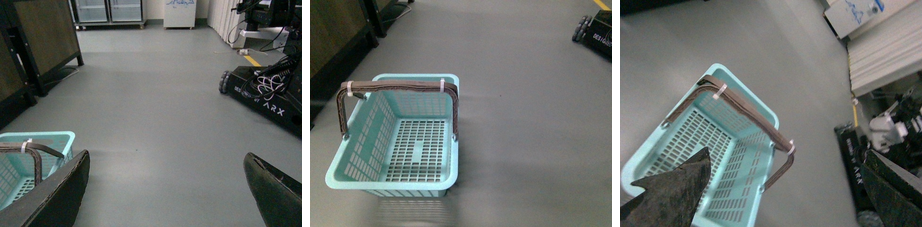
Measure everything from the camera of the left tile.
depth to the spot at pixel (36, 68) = 126 cm
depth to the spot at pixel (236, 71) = 118 cm
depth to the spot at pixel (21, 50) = 117 cm
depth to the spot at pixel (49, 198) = 7 cm
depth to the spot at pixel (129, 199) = 66 cm
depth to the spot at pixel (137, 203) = 65 cm
